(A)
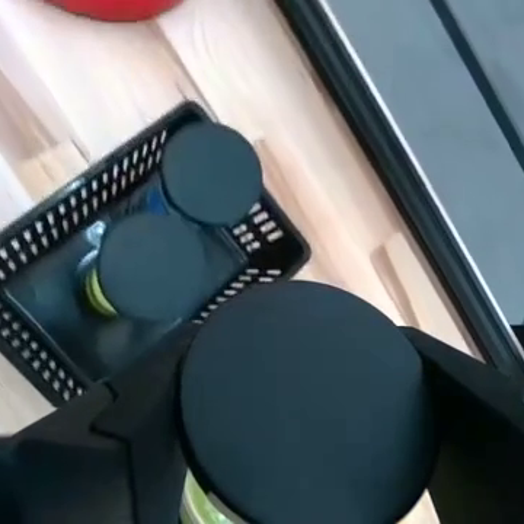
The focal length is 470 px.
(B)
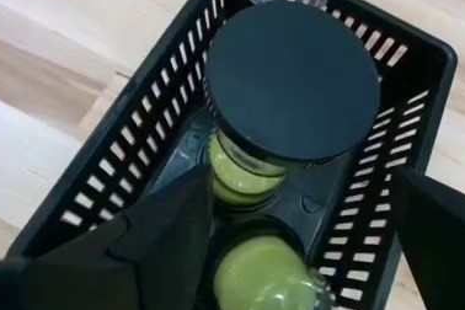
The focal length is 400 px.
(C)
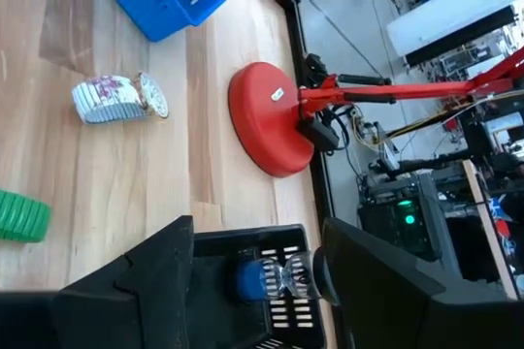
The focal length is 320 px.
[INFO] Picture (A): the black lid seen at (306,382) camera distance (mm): 80
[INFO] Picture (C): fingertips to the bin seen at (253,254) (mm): 192
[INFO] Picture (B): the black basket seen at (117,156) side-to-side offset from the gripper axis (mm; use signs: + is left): 65
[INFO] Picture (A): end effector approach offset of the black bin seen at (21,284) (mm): 143
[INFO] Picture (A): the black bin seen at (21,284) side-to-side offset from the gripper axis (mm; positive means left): 139
